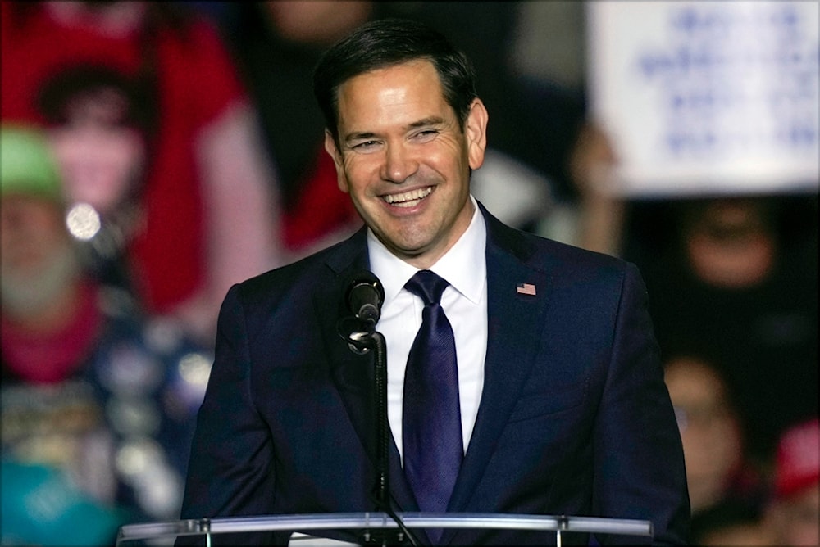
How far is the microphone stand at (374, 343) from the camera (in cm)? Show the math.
Endpoints: (363, 317), (404, 540)
Actual size ≈ 23.2 cm
Size in pixels = √((404 − 363)² + (540 − 317)²) = 227 px
Focal length ≈ 8010 px
Depth = focal length × actual size ÷ size in pixels = 8010 × 23.2 ÷ 227 = 818.6 cm
